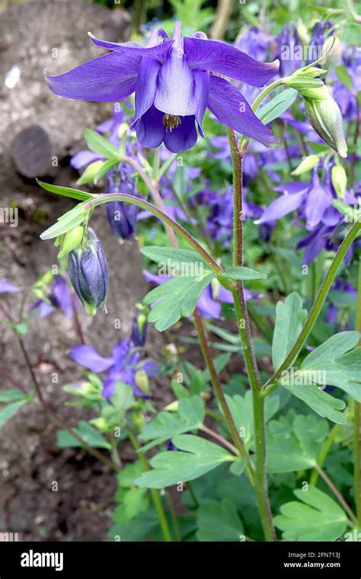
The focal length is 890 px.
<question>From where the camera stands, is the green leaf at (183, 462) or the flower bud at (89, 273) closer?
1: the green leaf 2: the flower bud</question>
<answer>2: the flower bud</answer>
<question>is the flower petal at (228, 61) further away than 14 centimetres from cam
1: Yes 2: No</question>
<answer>1: Yes</answer>
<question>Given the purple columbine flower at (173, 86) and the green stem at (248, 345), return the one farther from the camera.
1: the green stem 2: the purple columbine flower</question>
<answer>1: the green stem</answer>
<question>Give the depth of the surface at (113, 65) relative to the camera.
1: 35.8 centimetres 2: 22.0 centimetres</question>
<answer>2: 22.0 centimetres</answer>
